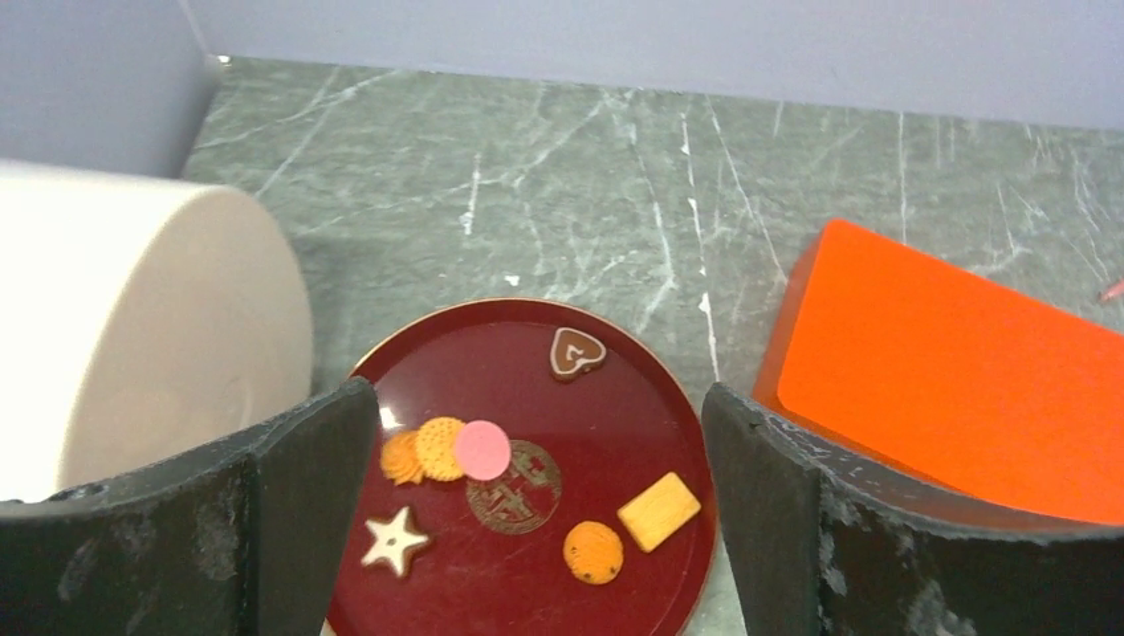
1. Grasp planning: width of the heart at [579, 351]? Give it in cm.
approx. 4.1 centimeters
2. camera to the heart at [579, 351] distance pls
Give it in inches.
approx. 18.8 inches
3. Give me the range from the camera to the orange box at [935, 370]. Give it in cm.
approx. 44.0 centimeters
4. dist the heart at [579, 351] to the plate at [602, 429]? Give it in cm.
approx. 6.7 centimeters
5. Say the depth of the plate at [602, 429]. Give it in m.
approx. 0.459 meters
